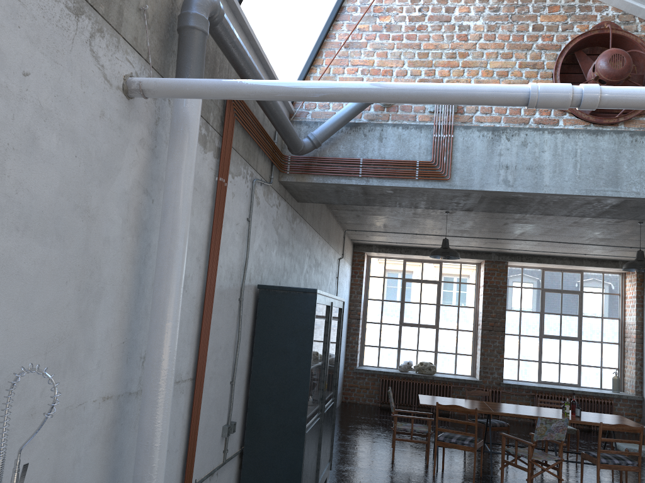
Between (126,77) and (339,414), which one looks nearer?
(126,77)

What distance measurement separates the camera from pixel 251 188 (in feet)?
16.2

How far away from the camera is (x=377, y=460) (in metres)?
8.27

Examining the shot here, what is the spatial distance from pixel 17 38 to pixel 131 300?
1.39m

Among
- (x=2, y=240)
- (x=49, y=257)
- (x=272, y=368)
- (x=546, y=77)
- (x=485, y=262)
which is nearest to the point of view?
(x=2, y=240)

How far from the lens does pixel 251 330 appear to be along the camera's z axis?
5.24 meters

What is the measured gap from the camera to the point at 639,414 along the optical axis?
497 inches

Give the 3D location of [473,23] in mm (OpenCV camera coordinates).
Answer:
(1607, -2315, 5926)

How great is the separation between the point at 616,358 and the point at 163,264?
13664 millimetres

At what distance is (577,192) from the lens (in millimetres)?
5425

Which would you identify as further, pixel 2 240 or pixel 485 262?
pixel 485 262

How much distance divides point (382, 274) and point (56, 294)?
41.7ft

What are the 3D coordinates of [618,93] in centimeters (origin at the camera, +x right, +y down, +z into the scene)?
(126, -63, 237)

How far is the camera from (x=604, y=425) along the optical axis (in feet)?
23.6

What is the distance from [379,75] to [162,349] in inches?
167

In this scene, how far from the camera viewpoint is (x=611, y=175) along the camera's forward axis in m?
5.40

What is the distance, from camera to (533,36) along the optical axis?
581 centimetres

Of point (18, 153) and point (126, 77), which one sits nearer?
point (18, 153)

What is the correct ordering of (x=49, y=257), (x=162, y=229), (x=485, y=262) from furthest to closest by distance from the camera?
1. (x=485, y=262)
2. (x=162, y=229)
3. (x=49, y=257)

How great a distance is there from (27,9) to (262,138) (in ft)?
10.1

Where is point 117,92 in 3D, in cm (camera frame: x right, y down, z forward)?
(-98, -71, 266)

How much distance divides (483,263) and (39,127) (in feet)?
41.8

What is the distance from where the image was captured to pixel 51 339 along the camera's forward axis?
2.28 meters
